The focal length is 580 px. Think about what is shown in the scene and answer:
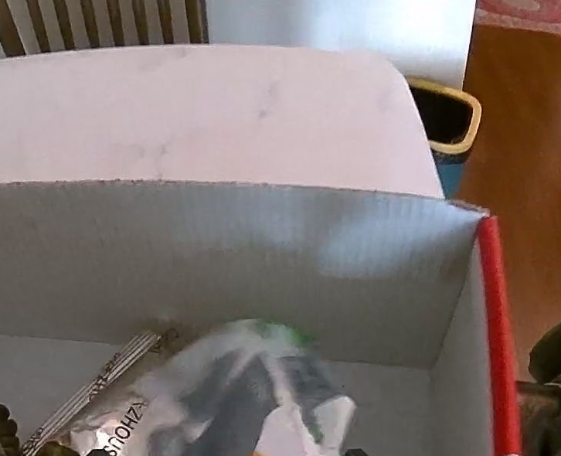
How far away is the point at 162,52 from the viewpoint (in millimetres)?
503

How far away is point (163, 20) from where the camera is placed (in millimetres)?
1088

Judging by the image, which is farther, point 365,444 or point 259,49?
point 259,49

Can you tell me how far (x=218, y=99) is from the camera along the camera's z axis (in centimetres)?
44.5

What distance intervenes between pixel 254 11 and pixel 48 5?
43.2 cm

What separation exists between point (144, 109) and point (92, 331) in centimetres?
21.6

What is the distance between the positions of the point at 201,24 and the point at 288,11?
0.227 metres

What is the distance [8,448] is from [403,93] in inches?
14.78

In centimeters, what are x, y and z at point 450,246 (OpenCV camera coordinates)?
(6.5, 0.6, 21.6)

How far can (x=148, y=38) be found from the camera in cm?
112.2

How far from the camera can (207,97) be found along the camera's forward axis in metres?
0.447

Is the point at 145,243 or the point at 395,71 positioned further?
the point at 395,71

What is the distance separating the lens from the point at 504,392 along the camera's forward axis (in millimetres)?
156

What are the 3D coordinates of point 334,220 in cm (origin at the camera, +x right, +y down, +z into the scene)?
(2.0, -0.3, 21.7)

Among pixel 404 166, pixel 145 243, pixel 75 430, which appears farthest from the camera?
pixel 404 166

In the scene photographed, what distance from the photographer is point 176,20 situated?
1.088 meters

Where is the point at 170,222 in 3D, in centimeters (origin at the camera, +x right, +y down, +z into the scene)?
(-4.4, -0.2, 22.8)

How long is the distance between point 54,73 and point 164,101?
0.437 feet

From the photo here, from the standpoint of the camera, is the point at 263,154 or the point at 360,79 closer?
the point at 263,154

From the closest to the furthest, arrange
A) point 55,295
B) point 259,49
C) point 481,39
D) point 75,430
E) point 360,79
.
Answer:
point 75,430 < point 55,295 < point 360,79 < point 259,49 < point 481,39

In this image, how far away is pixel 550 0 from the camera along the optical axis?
235.0cm

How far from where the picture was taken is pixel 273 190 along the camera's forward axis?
0.695ft

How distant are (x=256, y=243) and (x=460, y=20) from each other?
114.3 cm
